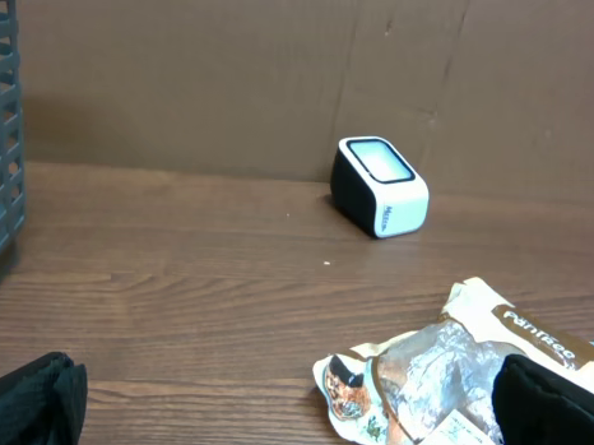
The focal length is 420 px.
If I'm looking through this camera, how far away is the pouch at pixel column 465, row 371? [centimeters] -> 28.0 centimeters
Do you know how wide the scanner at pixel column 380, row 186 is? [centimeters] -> 12.3 centimeters
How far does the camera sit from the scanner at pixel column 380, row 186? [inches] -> 19.4 inches
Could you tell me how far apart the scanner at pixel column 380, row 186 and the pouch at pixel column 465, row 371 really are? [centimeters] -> 26.1 centimeters
